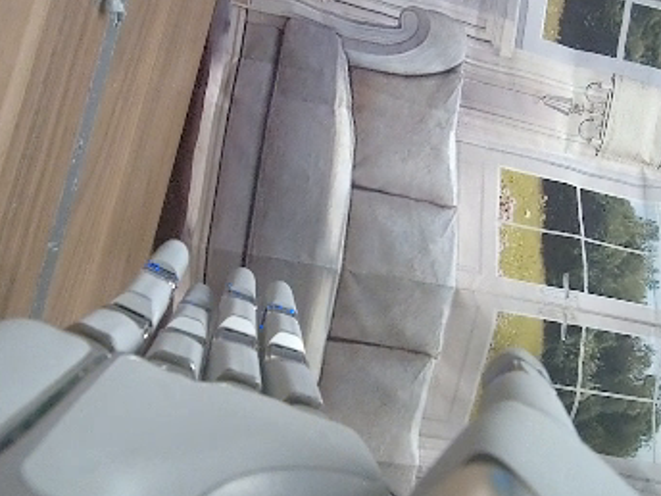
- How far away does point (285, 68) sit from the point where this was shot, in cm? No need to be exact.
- 59 centimeters
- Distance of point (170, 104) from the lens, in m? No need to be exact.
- 0.47 meters
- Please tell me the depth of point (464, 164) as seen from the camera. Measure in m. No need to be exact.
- 0.61 meters
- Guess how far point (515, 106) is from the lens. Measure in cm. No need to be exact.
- 65 centimeters
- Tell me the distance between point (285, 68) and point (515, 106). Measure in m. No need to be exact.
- 0.34 meters
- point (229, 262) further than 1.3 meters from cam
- no
